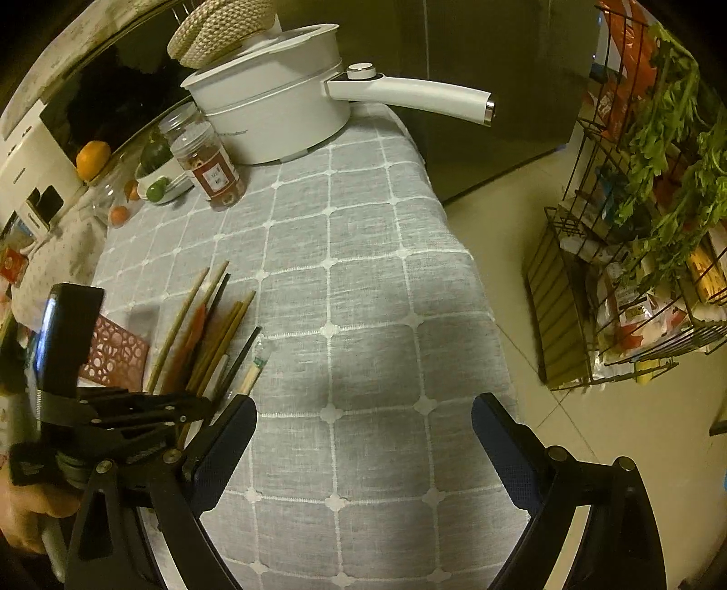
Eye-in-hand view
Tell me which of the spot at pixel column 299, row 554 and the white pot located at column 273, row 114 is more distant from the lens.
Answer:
the white pot located at column 273, row 114
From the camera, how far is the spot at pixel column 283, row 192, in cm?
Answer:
32 centimetres
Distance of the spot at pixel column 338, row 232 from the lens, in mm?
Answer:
280 millimetres
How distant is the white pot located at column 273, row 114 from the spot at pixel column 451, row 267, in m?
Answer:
0.29 metres
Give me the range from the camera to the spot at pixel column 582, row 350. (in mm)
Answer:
303 millimetres
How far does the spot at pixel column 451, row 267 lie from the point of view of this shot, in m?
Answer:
0.25 metres
